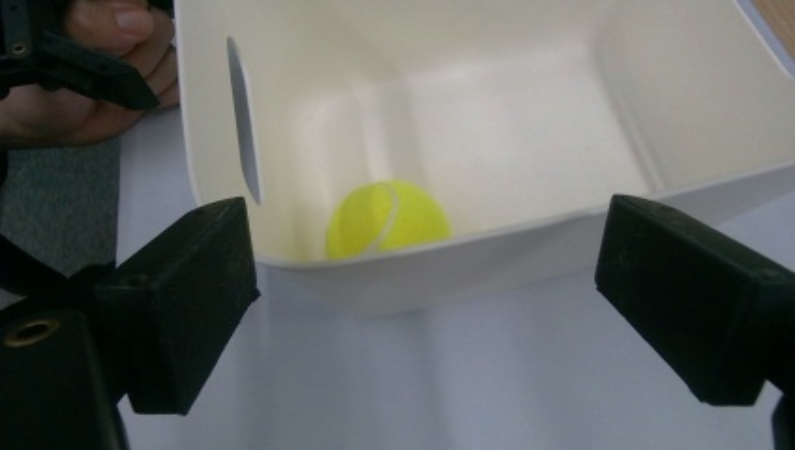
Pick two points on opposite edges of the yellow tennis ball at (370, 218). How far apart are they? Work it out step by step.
True span: about 7.0 cm
Edges: (329, 226), (438, 207)
Span in the image = sqrt((438 - 329)^2 + (226 - 207)^2) = 111 px
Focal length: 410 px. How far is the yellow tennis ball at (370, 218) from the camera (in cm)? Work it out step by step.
Distance = focal length * true span / span in the image = 410 * 7.0 / 111 = 25.9 cm
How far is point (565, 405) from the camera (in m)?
0.22
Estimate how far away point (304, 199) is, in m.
0.27
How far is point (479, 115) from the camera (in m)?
0.29
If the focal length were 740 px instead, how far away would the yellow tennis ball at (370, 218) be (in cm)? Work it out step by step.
Distance = focal length * true span / span in the image = 740 * 7.0 / 111 = 46.7 cm
